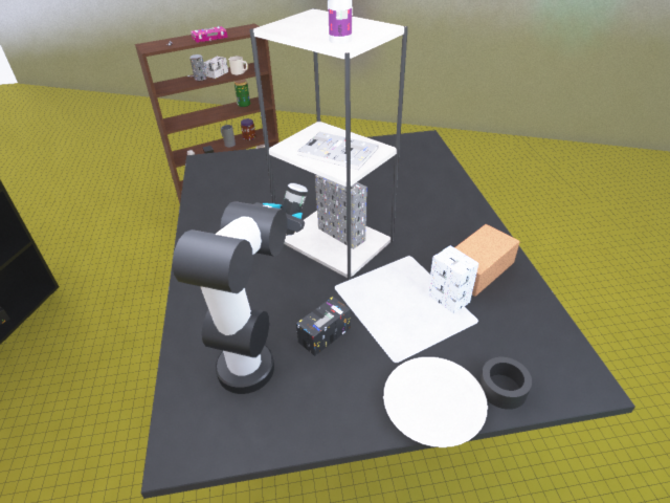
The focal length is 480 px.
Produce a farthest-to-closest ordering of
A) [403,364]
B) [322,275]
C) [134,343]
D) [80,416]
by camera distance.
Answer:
[134,343]
[80,416]
[322,275]
[403,364]

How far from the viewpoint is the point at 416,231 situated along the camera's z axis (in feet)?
5.212

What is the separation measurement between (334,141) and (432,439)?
80.0cm

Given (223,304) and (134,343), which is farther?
(134,343)

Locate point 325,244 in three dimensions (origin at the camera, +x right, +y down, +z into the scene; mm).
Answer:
(-31, -21, 1523)

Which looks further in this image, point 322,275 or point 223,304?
point 322,275

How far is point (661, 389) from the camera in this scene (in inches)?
82.03

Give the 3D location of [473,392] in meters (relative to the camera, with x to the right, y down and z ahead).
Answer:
(0.317, 0.322, 1.106)

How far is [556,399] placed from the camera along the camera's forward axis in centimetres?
110.3

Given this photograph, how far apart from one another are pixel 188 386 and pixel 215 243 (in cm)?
44.6

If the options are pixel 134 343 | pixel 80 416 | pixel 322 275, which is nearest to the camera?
pixel 322 275

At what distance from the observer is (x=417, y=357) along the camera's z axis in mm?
1201

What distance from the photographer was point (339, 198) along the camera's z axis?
1.423m

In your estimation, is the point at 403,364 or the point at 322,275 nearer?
the point at 403,364

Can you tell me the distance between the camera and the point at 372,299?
135.7cm

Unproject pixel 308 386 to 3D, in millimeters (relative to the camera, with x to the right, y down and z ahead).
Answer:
(-63, 319, 1147)

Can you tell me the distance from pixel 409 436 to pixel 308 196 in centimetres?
97.8

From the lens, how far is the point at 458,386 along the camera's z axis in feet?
3.702

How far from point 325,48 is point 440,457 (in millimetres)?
1553

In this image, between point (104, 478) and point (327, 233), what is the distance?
50.91 inches

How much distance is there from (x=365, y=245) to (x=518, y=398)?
0.643 meters

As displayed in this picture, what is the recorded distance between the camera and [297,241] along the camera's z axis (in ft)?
5.047

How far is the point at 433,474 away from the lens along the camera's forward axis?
6.004ft
